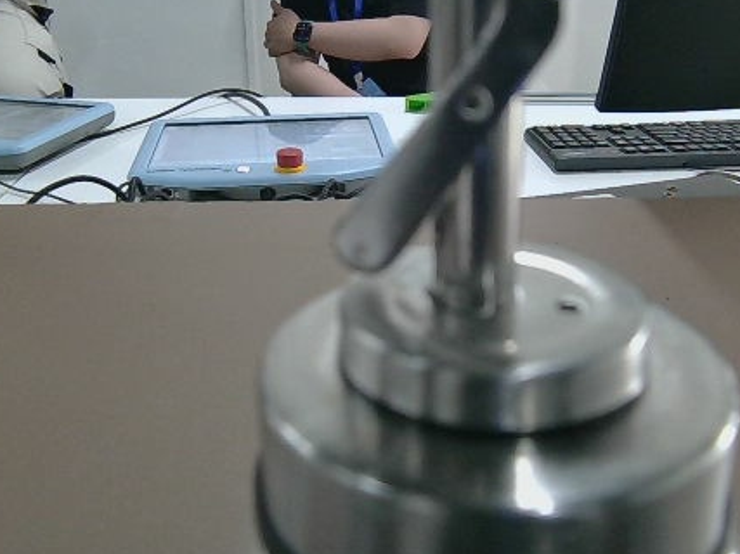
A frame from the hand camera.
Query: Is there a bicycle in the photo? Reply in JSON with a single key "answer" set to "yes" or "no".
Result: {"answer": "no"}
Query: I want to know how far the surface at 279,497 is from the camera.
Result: Roughly 15.1 cm
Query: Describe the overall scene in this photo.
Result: A shiny metal object with an upright rod and an angled lever stands close to the camera, in front of a brown surface. Behind it is a white desk holding tablet-like control panels, cables, a keyboard and part of a dark screen. People are partly visible in the background, with their heads out of view.
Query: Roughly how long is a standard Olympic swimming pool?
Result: 50 metres
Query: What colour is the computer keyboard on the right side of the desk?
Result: The keyboard is black.
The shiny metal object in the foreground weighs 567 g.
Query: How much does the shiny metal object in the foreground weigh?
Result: 567 g
